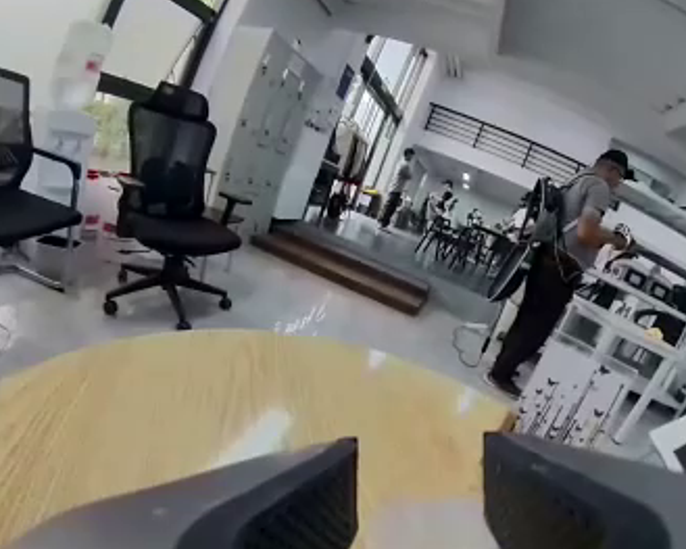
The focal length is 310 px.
**Along the optical axis, what's the offset from the spot at pixel (x=136, y=216) to the spot at pixel (x=409, y=222), in meters?**
3.16

**Judging by depth only, is the spot at pixel (x=155, y=109) nearer to the viewer than the spot at pixel (x=445, y=326)? (yes/no)**
Yes

**camera to the spot at pixel (x=365, y=339) distance pls
Answer in meters.**
2.17

**What's the 3D distance the spot at pixel (x=136, y=216) to the spot at pixel (x=155, y=109), in meters?**
0.59

**camera to the spot at pixel (x=422, y=322) distance pls
Answer in meters.**
2.81

**The spot at pixel (x=409, y=222) to the spot at pixel (x=365, y=339), how far, in meters?**
2.91

**Taking depth into account, what's the distance between the spot at pixel (x=445, y=326) and the spot at pixel (x=355, y=316), in meters?**
0.97

